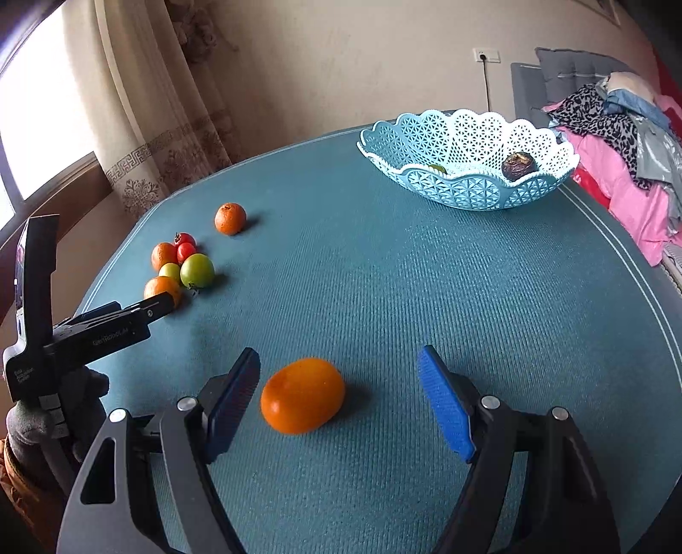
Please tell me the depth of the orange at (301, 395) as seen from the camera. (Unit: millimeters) Roughly 109 millimeters.
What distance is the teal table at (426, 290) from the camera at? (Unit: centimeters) Roughly 16.5 centimeters.
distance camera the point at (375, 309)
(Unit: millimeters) Roughly 168 millimeters.
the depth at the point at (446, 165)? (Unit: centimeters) Roughly 26.5 centimeters.
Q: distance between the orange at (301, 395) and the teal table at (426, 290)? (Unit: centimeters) Roughly 10.4 centimeters.
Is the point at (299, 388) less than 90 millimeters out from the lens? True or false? False.
